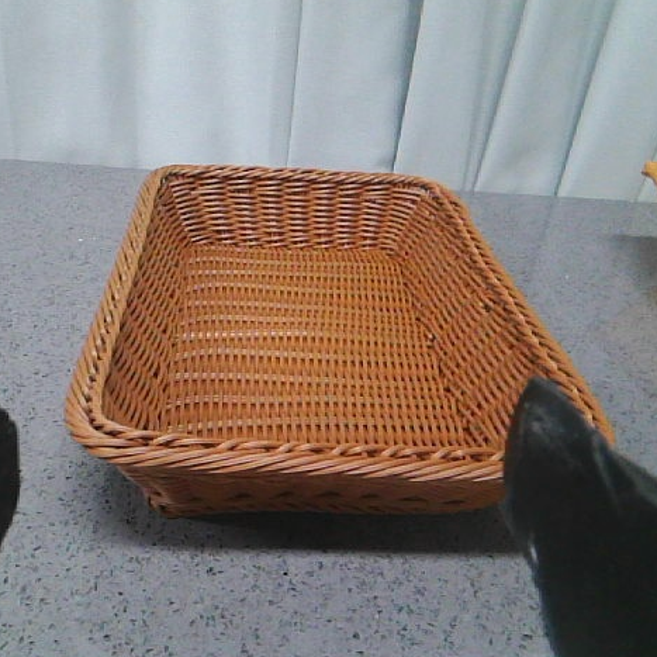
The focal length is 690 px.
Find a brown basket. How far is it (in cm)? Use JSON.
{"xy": [313, 341], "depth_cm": 45.1}
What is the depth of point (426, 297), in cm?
48.7
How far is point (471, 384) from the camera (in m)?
0.40
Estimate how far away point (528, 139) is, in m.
0.74
